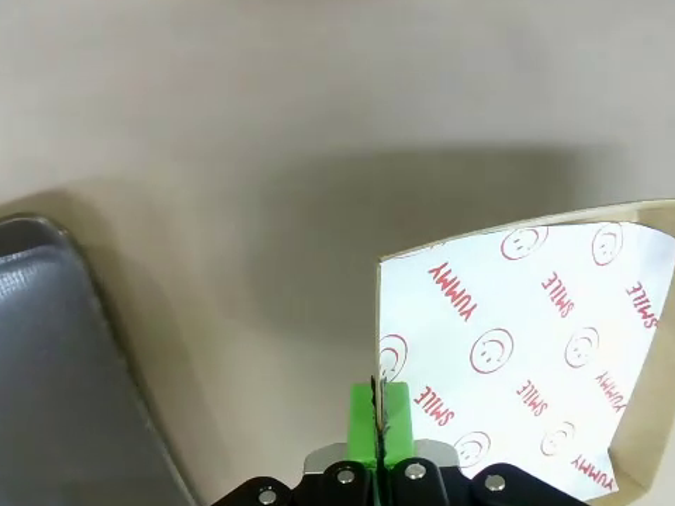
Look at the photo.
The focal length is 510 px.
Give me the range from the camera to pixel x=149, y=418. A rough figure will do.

~242 millimeters

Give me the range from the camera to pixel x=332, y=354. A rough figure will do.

~234 millimeters

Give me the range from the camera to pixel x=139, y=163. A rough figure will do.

~203 millimeters

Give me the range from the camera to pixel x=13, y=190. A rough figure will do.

~205 millimeters

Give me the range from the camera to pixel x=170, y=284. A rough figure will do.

~221 millimeters

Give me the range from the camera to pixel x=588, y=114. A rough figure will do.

~199 millimeters

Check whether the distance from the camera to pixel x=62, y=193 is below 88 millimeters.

nope

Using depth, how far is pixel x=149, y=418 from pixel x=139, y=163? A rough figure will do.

~129 millimeters

